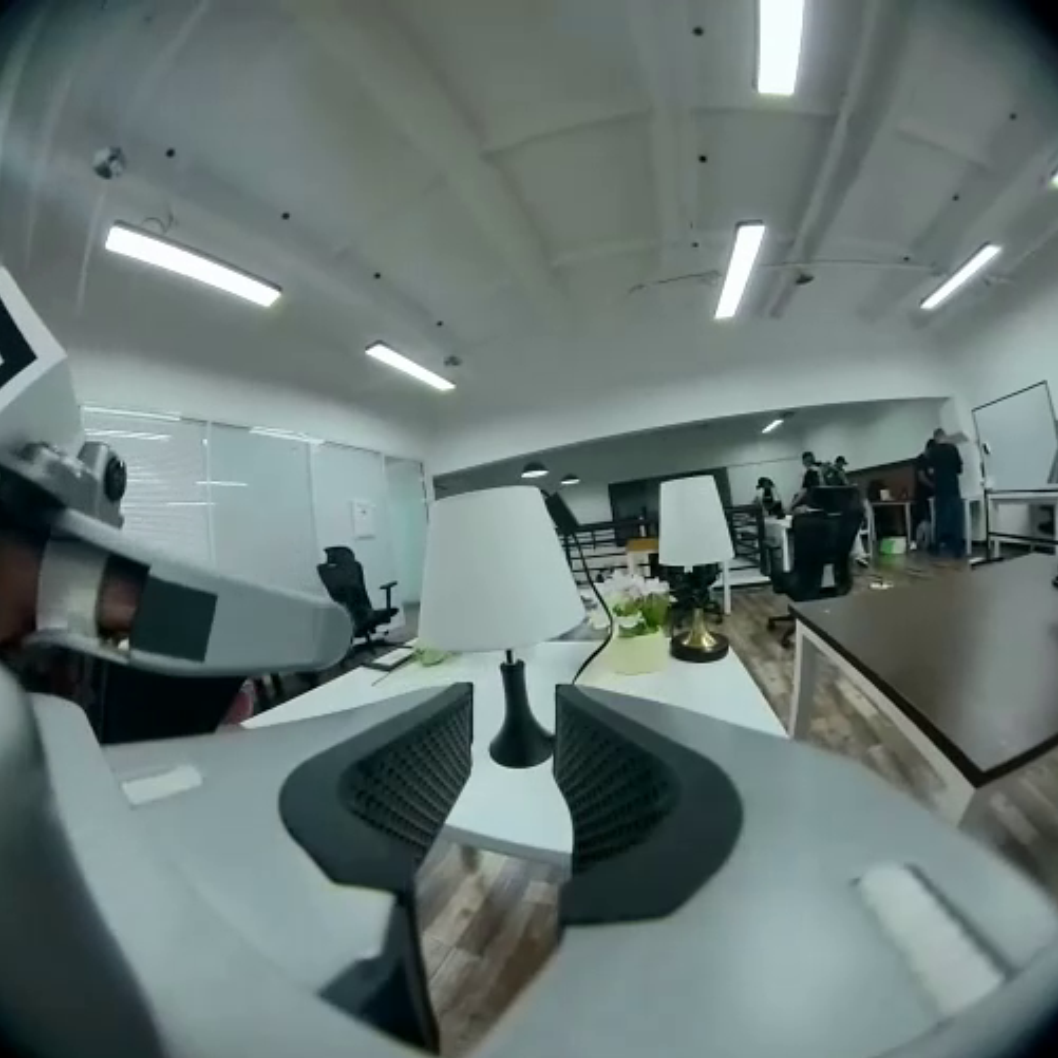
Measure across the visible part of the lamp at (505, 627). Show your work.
Physical span ≈ 17.3 cm
Edge pixels: (421, 627), (575, 627)
Apparent span = 575 - 421 = 154 px
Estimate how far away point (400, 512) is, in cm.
422.3
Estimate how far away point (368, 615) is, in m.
2.575
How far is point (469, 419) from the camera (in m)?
4.566
